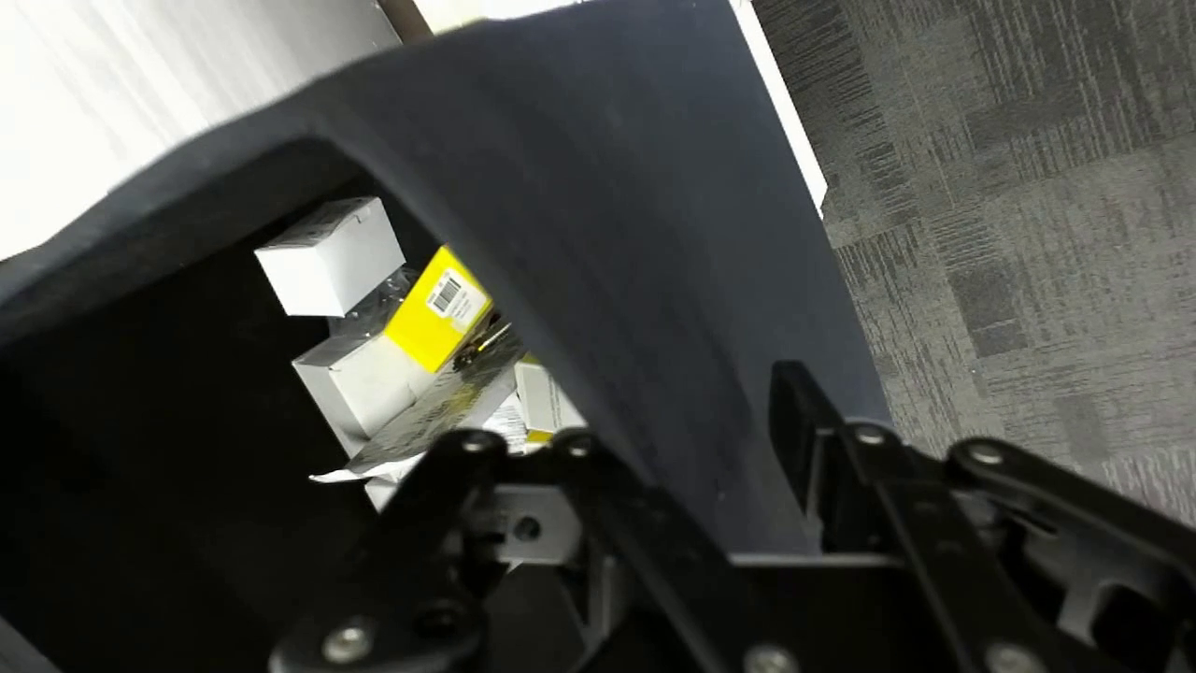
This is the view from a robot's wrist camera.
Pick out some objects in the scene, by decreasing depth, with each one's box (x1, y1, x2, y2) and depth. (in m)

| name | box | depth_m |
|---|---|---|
| clear plastic packaging | [328, 265, 420, 337] | 0.496 |
| white cardboard box | [292, 334, 434, 457] | 0.474 |
| white cardboard box | [255, 197, 406, 317] | 0.451 |
| yellow box | [385, 247, 491, 372] | 0.447 |

